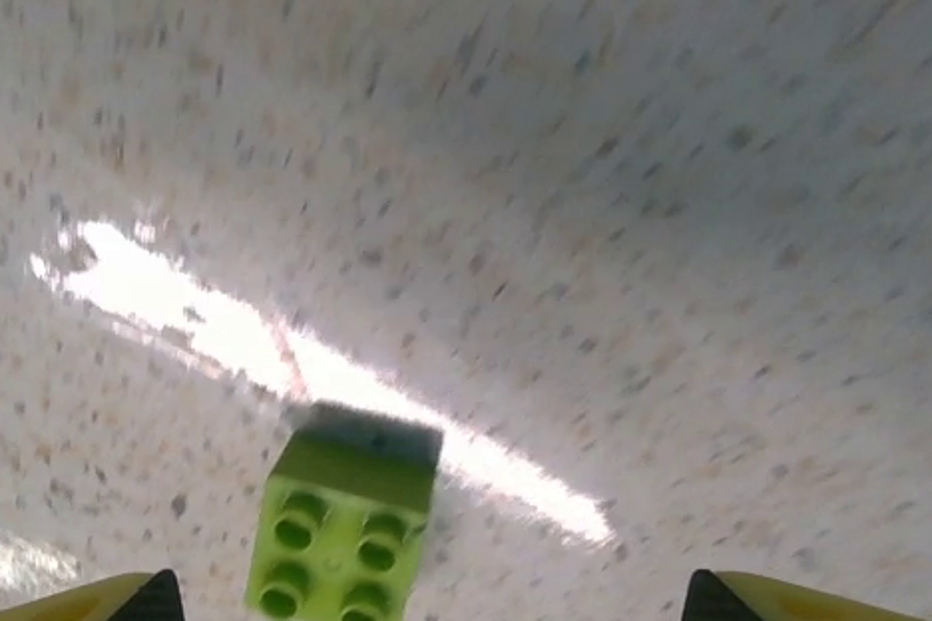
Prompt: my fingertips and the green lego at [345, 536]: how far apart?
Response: 5.8 cm

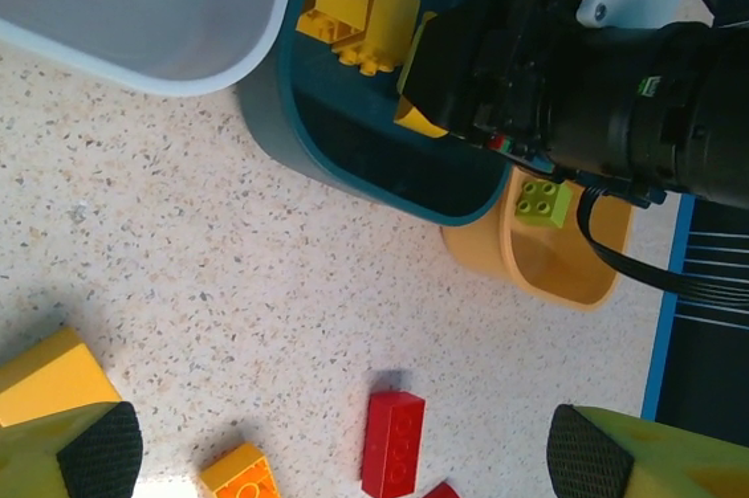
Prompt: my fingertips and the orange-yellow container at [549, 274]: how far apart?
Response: 37.6 cm

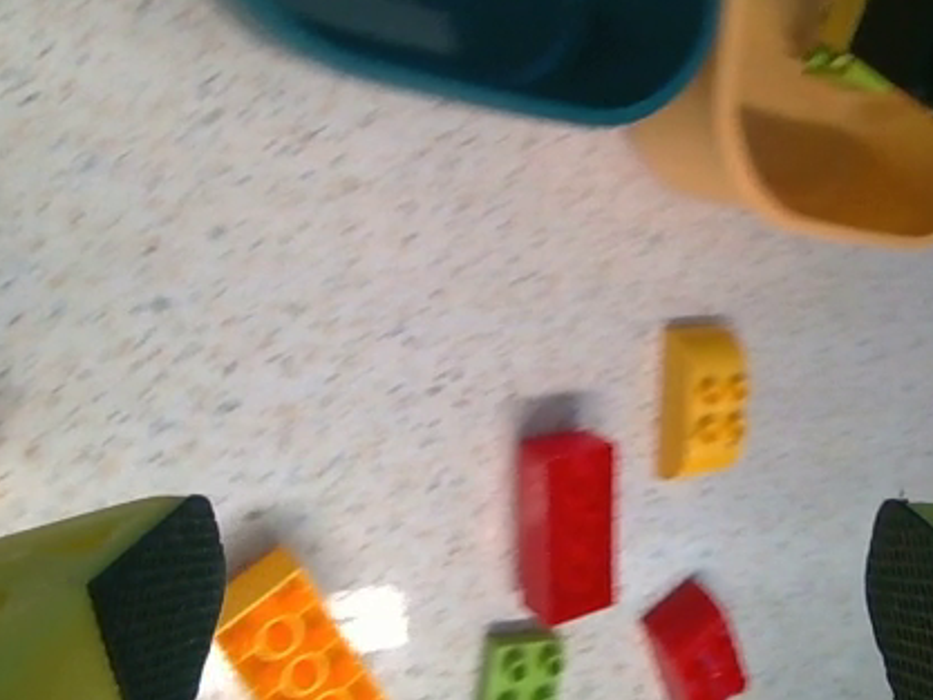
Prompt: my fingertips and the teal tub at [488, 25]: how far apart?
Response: 23.5 cm

